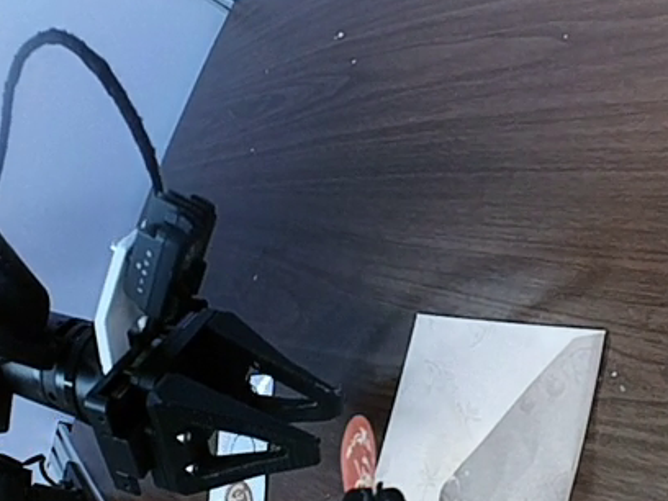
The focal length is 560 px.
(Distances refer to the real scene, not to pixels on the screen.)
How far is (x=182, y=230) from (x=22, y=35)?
0.665 m

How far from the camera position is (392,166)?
37.0cm

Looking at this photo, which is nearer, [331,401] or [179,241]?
[179,241]

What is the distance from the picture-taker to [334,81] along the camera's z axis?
18.43 inches

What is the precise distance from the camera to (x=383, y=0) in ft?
1.508

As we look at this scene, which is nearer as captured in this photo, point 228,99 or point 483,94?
point 483,94

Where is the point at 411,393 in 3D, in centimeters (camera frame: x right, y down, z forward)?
(4.1, 7.7, 29.0)

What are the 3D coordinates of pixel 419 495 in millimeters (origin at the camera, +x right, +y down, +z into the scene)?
(42, 124, 261)

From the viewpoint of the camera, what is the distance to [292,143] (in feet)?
1.597

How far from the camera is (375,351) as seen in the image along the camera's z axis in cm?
32.3

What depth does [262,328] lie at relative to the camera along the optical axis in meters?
0.420

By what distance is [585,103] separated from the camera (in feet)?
0.873

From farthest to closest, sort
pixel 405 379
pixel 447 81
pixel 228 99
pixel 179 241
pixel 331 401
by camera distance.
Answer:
pixel 228 99, pixel 447 81, pixel 405 379, pixel 331 401, pixel 179 241

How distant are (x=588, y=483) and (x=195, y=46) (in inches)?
32.83

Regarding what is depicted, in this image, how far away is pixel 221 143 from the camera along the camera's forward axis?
61.2 cm

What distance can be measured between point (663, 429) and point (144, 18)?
0.856 meters

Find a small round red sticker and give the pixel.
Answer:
[359,452]

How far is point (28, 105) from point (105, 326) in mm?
601
